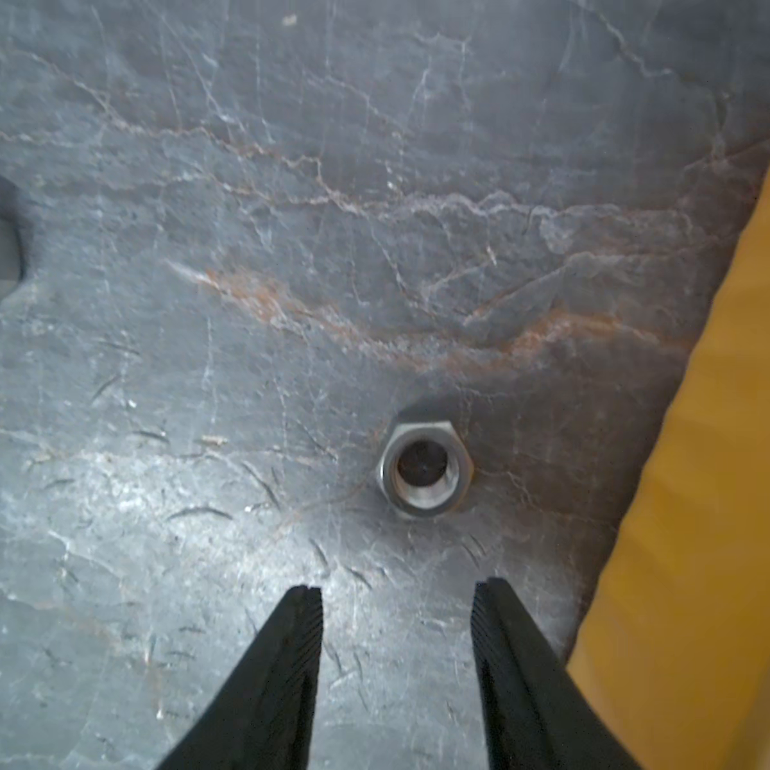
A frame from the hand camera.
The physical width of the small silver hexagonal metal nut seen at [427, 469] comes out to 2.6 cm.
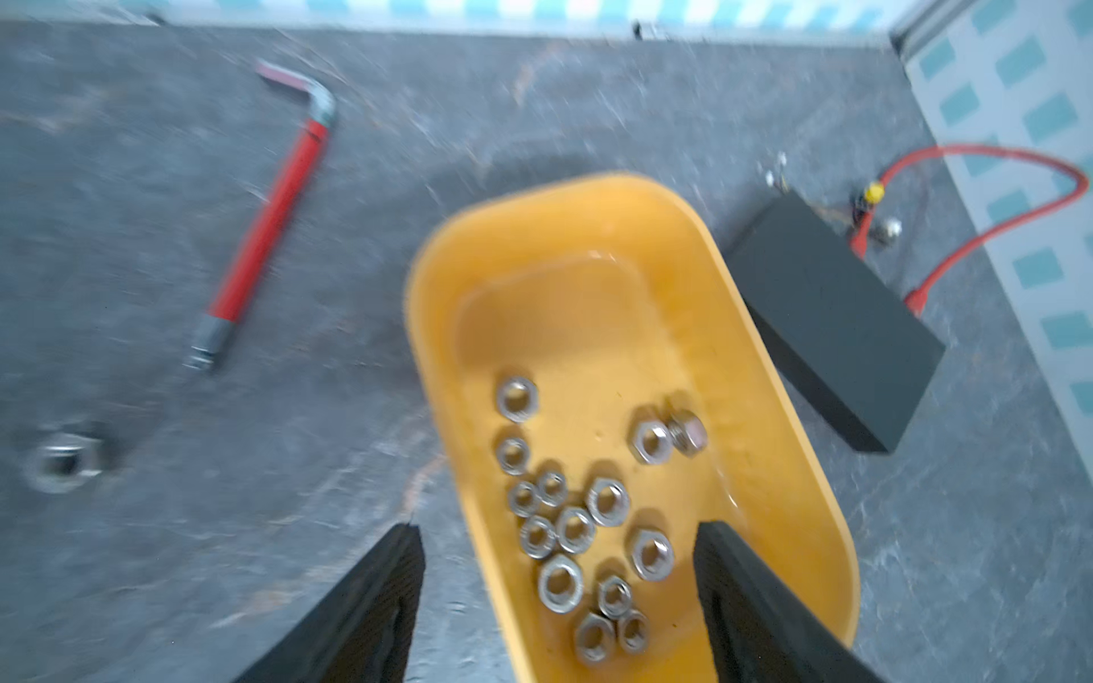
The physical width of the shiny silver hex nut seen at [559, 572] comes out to 2.5 cm.
